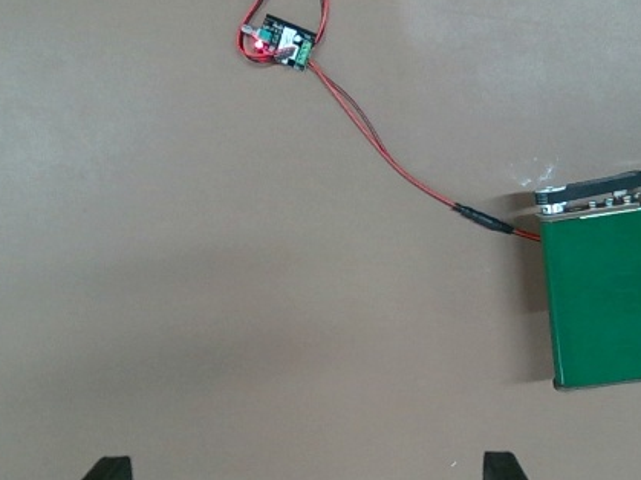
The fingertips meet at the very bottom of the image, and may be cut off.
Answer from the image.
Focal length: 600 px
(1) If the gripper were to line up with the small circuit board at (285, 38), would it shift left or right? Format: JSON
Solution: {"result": "left"}
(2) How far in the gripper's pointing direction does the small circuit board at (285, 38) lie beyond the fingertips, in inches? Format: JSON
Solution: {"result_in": 15.1}
